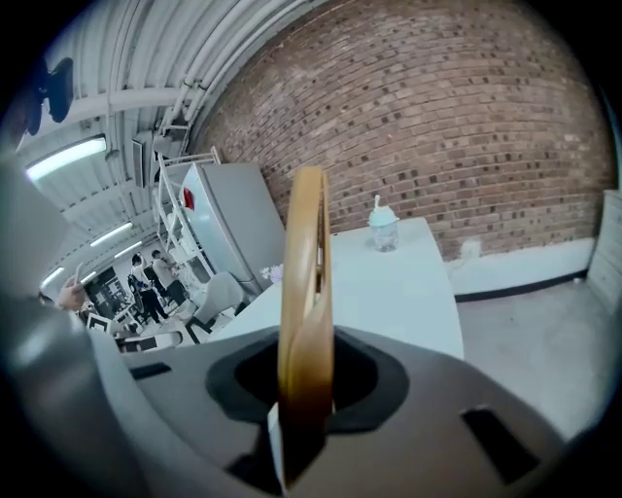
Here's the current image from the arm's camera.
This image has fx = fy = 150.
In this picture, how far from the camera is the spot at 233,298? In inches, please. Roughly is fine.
39 inches
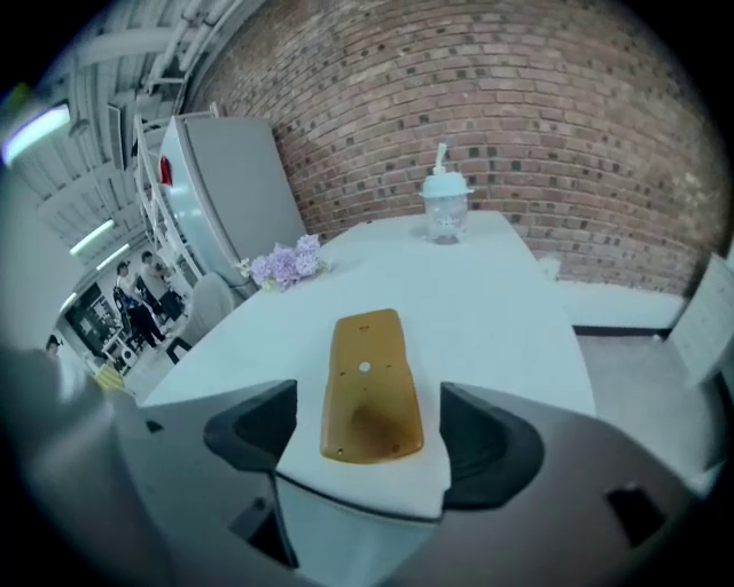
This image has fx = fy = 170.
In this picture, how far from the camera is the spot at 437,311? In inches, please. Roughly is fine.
9 inches
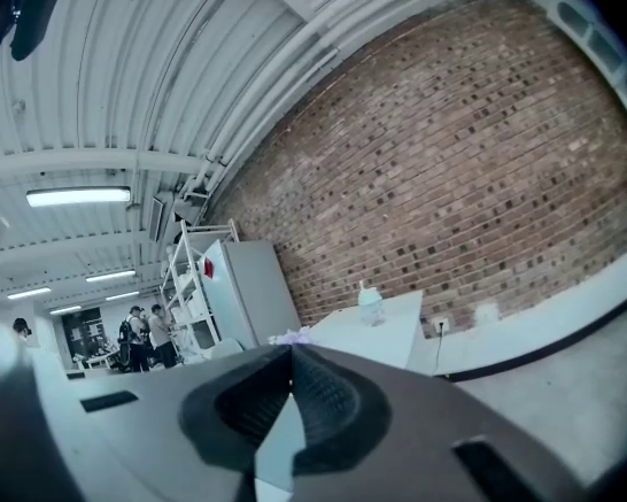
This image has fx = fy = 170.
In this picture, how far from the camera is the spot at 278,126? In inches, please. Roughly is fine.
60 inches
